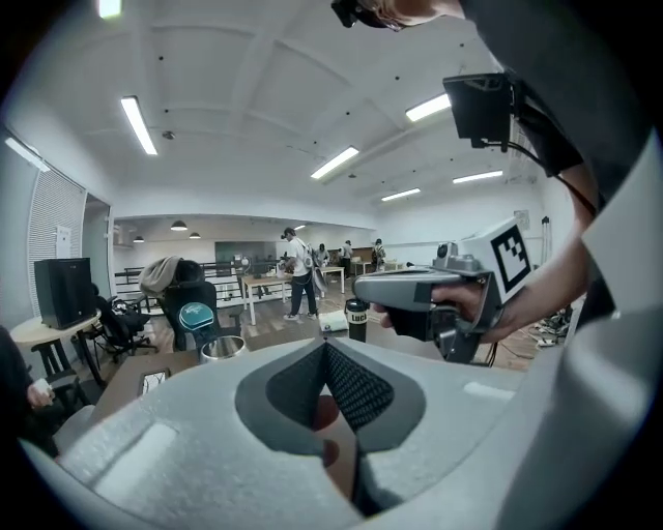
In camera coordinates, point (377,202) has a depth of 588 cm.
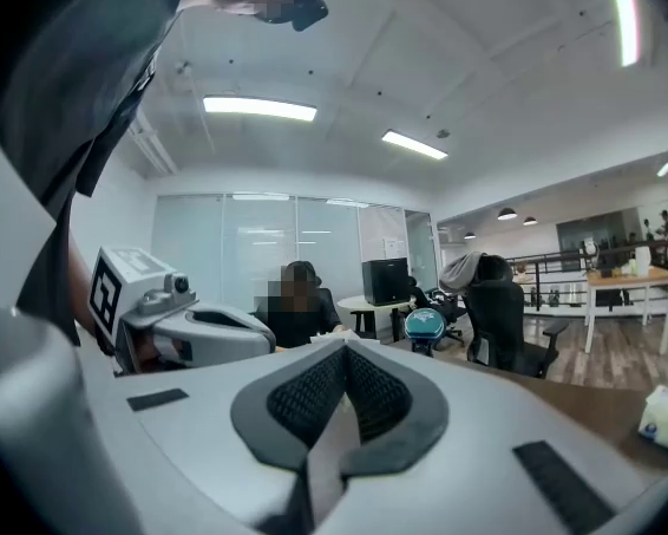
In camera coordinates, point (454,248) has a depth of 553 cm.
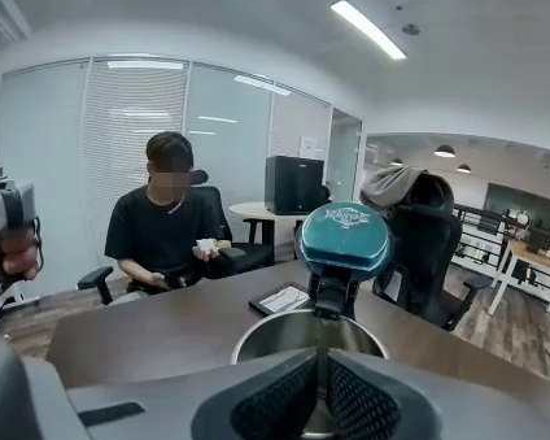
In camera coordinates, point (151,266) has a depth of 91 cm.
